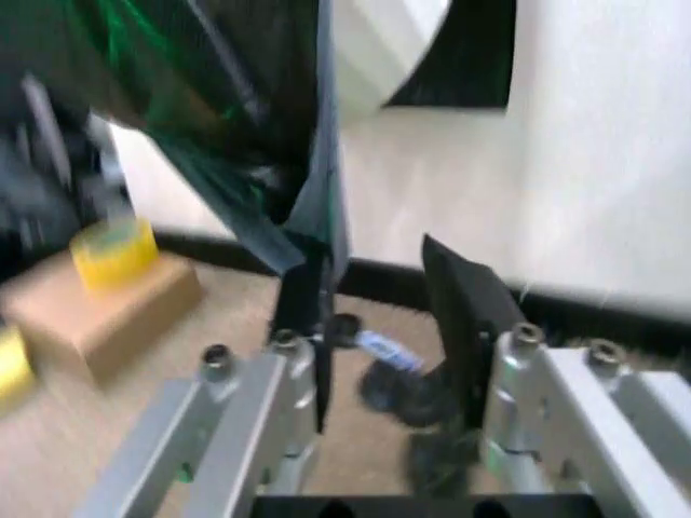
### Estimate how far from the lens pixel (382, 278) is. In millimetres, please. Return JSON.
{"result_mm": 505}

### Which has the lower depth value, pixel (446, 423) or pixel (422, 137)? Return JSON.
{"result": "pixel (446, 423)"}

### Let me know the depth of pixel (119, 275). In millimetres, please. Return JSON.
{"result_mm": 564}

